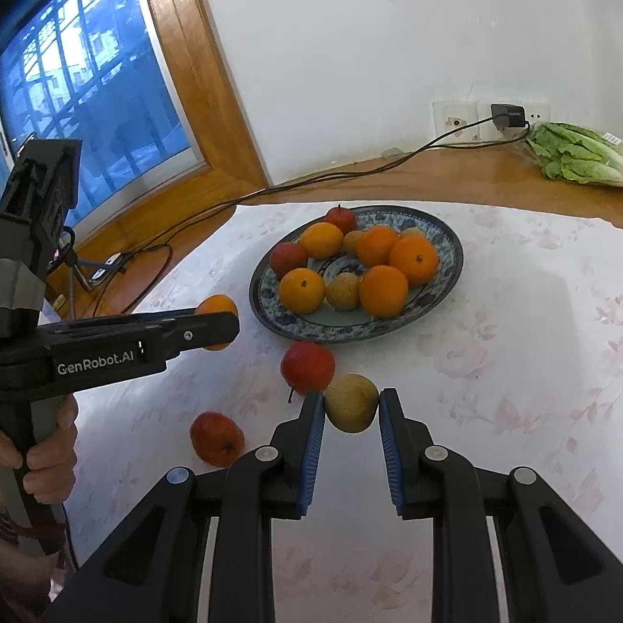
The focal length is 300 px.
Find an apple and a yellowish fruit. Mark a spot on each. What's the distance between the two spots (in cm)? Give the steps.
Apple: at (215, 435), depth: about 14.2 cm
Yellowish fruit: at (343, 288), depth: about 20.0 cm
Offset in the image plane: about 11.0 cm
Depth offset = 20.0 - 14.2 = 5.8 cm
Distance = sqrt(offset in the image plane^2 + depth offset^2) = sqrt(11.0^2 + 5.8^2) = 12.4 cm
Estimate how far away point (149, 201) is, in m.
0.477
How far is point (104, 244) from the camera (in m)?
0.512
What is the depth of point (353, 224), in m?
0.264
